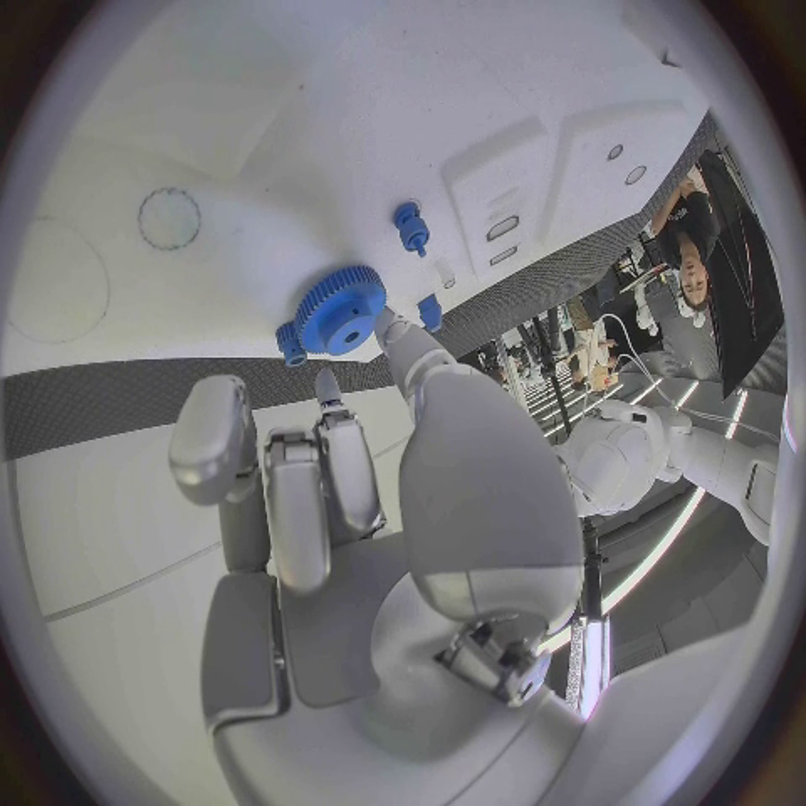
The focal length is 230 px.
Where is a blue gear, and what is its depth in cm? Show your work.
Location: (340, 311)
Opposite edges: (304, 348), (377, 275)
Apparent span = sqrt((377 - 304)^2 + (348 - 275)^2) = 103 px
Real span: about 6.0 cm
Depth = focal length * real span / apparent span = 230 * 6.0 / 103 = 13.4 cm
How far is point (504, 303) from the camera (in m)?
0.31
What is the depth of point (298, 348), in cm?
14.6
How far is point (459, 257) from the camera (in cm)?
15.4
